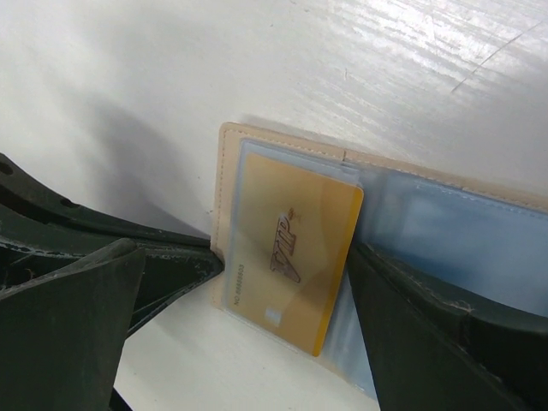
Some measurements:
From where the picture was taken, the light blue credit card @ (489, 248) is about 13.5 cm away.
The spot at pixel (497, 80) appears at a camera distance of 12.3 cm.
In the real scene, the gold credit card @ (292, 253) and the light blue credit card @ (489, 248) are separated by 7.4 cm, point to point.
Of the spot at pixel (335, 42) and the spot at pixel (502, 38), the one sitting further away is the spot at pixel (335, 42).
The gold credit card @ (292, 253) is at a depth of 16.4 cm.
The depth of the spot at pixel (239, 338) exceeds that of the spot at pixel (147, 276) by 3.0 cm.
